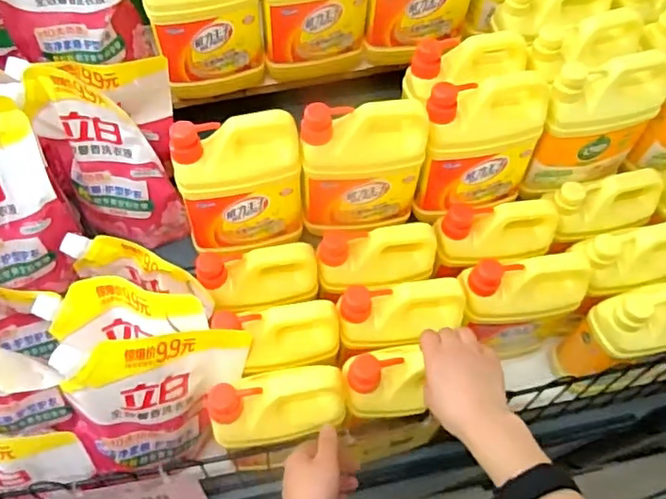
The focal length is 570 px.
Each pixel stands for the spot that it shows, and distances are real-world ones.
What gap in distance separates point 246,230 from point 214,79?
9.34 inches

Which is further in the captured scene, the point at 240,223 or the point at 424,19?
the point at 424,19

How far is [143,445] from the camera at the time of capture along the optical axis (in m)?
0.64

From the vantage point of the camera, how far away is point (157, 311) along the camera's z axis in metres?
0.60

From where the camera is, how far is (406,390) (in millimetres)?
607

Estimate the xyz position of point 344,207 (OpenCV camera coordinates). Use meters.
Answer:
(0.013, -0.054, 0.704)

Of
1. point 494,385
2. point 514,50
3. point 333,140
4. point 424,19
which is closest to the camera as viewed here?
point 494,385

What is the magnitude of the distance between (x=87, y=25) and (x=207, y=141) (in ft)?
0.89

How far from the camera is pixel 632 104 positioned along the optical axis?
719 millimetres

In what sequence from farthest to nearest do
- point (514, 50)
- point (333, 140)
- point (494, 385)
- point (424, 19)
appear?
point (424, 19) > point (514, 50) > point (333, 140) > point (494, 385)

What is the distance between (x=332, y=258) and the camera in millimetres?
677

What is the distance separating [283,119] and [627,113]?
431 mm

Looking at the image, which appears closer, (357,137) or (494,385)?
(494,385)

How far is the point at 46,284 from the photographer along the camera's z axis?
2.242ft

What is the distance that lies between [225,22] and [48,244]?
354mm

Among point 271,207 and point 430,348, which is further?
point 271,207

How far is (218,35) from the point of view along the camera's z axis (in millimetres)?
717

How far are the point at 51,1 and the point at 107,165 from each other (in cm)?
23.2

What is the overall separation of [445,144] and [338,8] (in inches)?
9.61

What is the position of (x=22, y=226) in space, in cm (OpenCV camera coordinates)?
(-35.9, -2.6, 62.4)

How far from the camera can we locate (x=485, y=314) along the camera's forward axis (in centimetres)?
68.6

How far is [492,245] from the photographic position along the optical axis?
2.361 feet

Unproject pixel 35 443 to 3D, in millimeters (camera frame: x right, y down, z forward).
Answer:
(-286, 186, 529)
